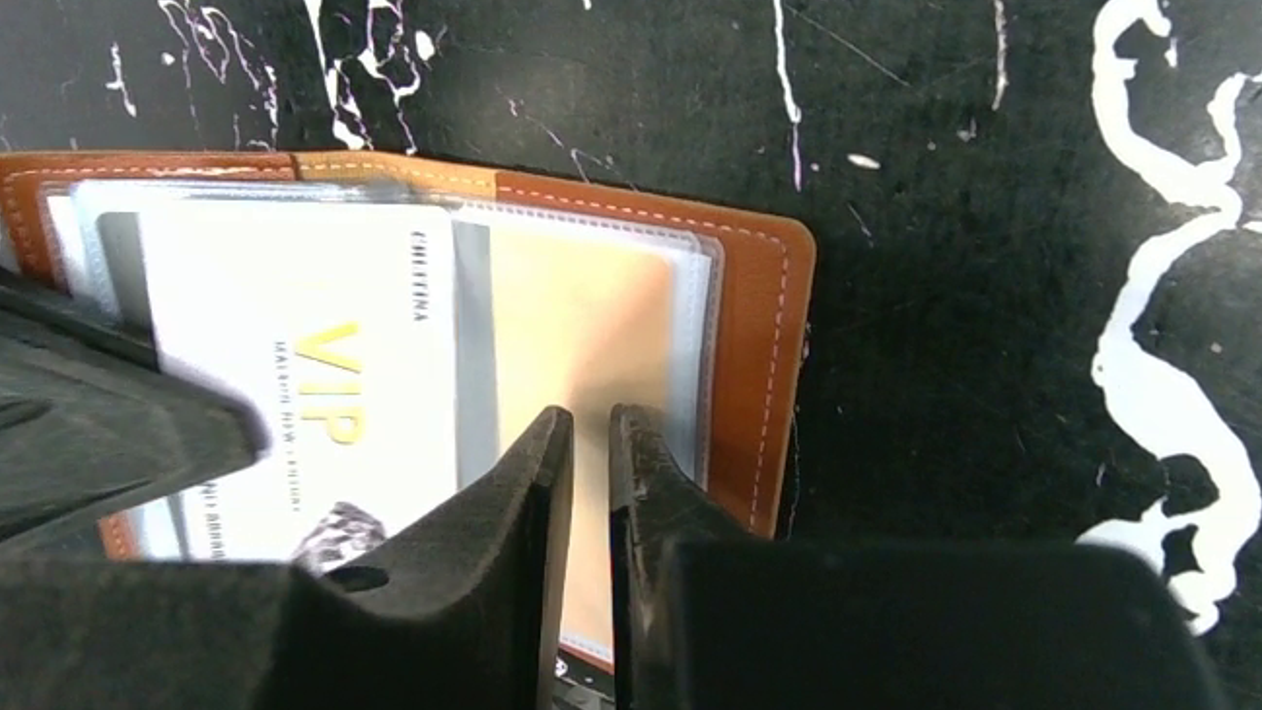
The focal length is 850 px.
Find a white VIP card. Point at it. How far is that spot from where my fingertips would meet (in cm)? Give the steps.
Where the fingertips would meet: at (586, 426), depth ≈ 14.9 cm
White VIP card: at (300, 288), depth ≈ 15.8 cm
Forward = object depth − fingertip depth = 15.8 − 14.9 = 0.9 cm
Right of the fingertips ≈ -5.4 cm
Down from the fingertips ≈ -2.5 cm
Distance = √(forward² + right² + down²) = √(0.9² + (-5.4)² + (-2.5)²) = 6.0 cm
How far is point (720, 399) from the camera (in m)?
0.145
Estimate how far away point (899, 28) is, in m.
0.112
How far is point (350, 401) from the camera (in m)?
0.166
